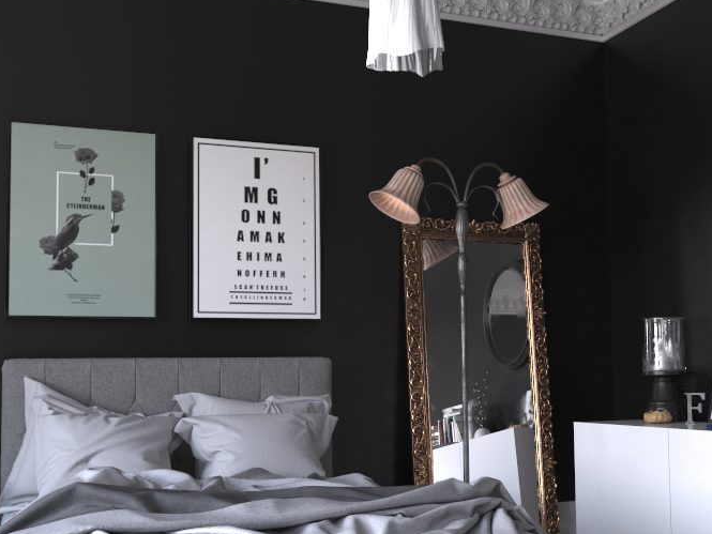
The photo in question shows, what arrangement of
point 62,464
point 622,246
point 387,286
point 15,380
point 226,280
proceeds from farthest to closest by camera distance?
point 622,246 → point 387,286 → point 226,280 → point 15,380 → point 62,464

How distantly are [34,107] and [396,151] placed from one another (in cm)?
214

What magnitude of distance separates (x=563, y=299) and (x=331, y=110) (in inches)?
78.7

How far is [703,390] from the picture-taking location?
5.53 meters

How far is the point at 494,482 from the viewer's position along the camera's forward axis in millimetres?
3628

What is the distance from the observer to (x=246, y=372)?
17.9 feet

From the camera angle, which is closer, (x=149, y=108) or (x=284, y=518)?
(x=284, y=518)

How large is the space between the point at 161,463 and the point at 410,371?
1731mm

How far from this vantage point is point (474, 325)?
19.8 ft

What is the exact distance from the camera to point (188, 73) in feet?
18.8

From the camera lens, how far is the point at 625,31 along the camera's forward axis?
6.46m

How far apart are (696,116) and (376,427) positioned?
2.74m

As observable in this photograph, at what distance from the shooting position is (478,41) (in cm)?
638

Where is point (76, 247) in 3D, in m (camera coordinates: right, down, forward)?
(-1.53, -0.10, 5.35)

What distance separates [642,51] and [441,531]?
14.0ft

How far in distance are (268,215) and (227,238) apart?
0.28 metres

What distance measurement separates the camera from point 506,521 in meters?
3.17

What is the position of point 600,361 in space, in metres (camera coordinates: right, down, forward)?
(1.68, 0.65, 6.41)

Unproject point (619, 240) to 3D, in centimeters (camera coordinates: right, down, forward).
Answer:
(181, -19, 643)

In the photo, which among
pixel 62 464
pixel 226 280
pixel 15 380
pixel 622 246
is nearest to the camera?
pixel 62 464

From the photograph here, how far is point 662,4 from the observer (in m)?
6.05

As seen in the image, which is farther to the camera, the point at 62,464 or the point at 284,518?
the point at 62,464

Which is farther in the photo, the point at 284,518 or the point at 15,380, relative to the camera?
the point at 15,380
